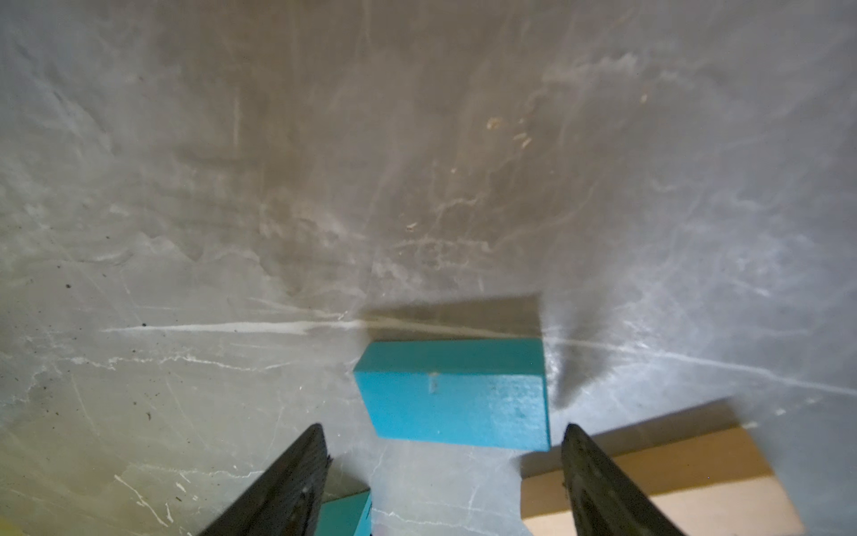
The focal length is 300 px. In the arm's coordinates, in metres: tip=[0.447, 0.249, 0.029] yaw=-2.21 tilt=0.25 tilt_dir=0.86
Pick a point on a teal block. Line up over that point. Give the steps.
Teal block: at (442, 391)
Going straight down, the gripper lands at: (436, 424)
Offset right in the picture ≈ 0.001 m
Offset up in the picture ≈ 0.015 m
Picture right, in the arm's axes = (cos(yaw), sin(yaw)) = (cos(-2.21), sin(-2.21)) = (-0.597, -0.803)
Picture up, in the arm's axes = (-sin(yaw), cos(yaw)) = (0.803, -0.597)
Move = offset right · picture right + offset up · picture up = 0.001 · (-0.597, -0.803) + 0.015 · (0.803, -0.597) = (0.011, -0.010) m
Target = tip + move = (0.447, 0.249) + (0.011, -0.010) = (0.458, 0.239) m
Distance to move = √(0.011² + (-0.010)²) = 0.015 m
Lined up before the move (within 0.02 m)? 0.015 < 0.02, so yes
